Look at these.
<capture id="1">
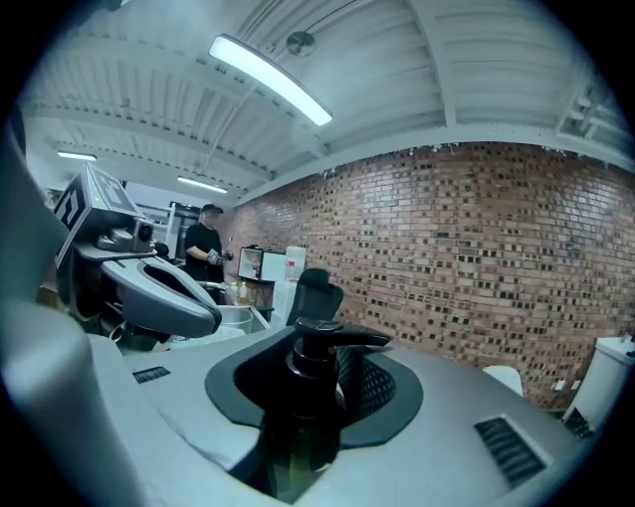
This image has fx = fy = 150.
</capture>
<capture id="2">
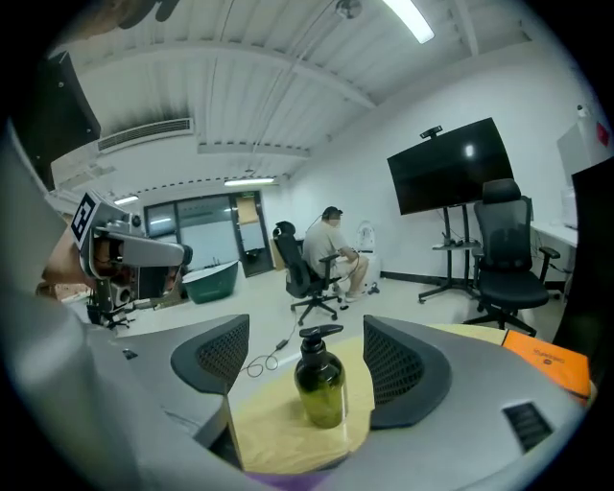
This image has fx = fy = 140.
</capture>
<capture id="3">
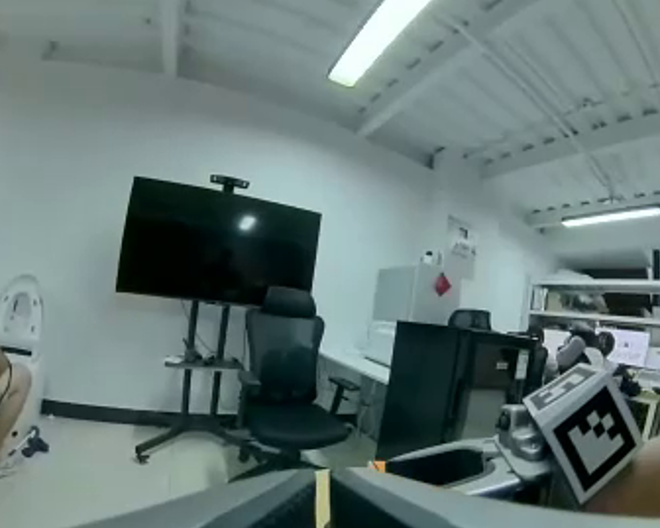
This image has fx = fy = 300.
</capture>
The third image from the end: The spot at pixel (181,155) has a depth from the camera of 2.97 metres.
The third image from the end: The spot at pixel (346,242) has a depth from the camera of 2.30 metres.
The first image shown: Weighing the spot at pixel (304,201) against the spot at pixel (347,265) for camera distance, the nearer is the spot at pixel (347,265).
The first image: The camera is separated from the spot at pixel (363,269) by 2.06 metres.
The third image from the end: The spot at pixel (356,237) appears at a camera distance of 2.19 metres.
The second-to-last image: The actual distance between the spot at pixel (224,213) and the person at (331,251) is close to 5.70 metres.
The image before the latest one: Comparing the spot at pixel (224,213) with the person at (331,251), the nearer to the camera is the person at (331,251).
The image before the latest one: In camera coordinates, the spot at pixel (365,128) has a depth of 2.94 metres.
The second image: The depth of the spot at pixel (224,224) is 6.11 metres.
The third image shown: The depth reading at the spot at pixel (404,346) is 1.70 metres.
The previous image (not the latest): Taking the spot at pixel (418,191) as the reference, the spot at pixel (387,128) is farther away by 0.67 metres.
